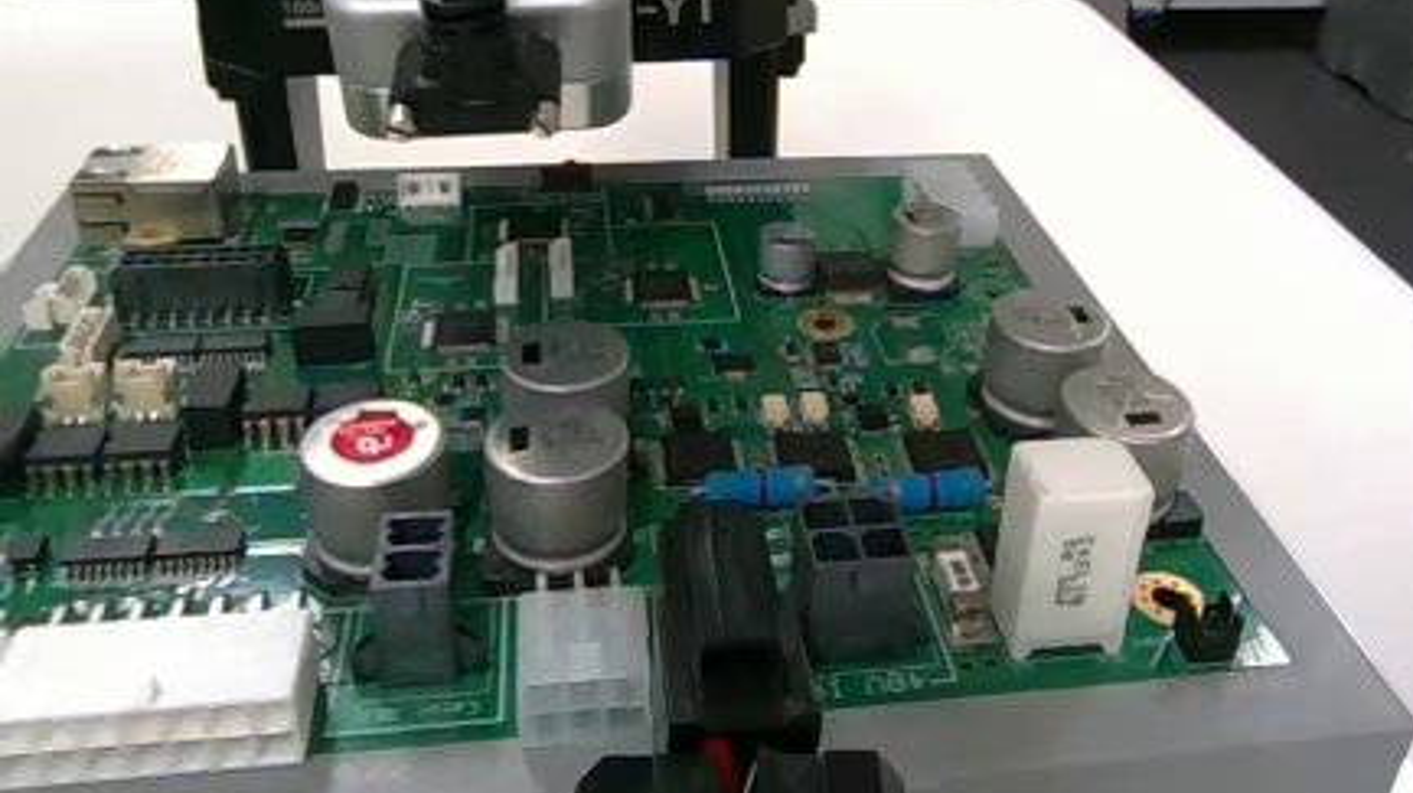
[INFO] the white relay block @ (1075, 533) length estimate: 2.4 cm
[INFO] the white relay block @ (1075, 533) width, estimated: 1.5 cm
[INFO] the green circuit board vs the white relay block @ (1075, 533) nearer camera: the white relay block
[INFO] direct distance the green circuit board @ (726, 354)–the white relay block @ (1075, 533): 7.7 cm
